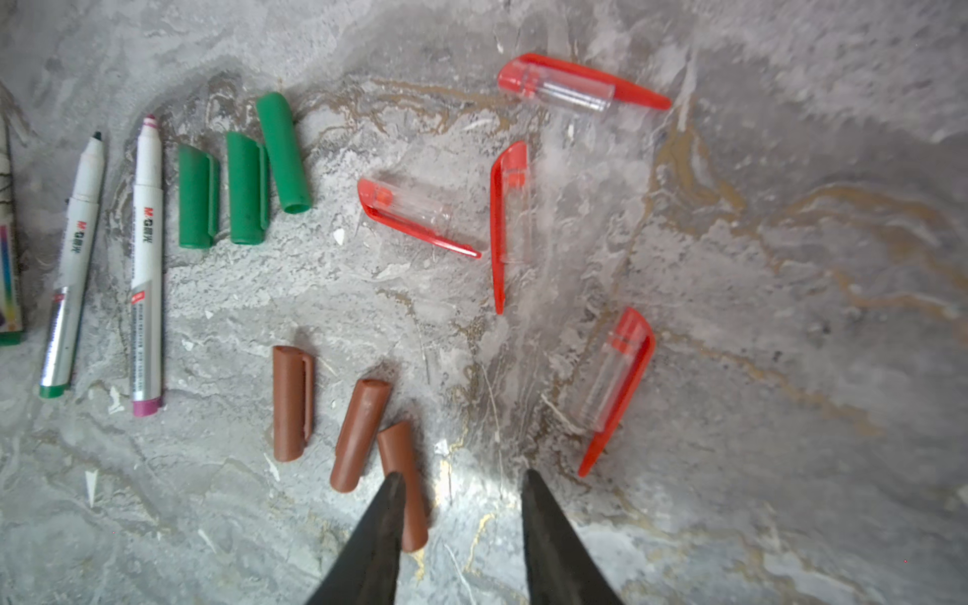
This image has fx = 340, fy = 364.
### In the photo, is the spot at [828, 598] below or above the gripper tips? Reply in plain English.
The spot at [828, 598] appears below the gripper tips in the photo.

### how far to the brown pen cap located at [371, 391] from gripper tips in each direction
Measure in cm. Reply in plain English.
It needs 3.5 centimeters left, 0.5 centimeters up and 3.3 centimeters forward.

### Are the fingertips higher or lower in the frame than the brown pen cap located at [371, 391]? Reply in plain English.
In the frame, the fingertips appear lower than the brown pen cap located at [371, 391].

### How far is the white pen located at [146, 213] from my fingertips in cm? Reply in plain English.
Close to 18.4 centimeters.

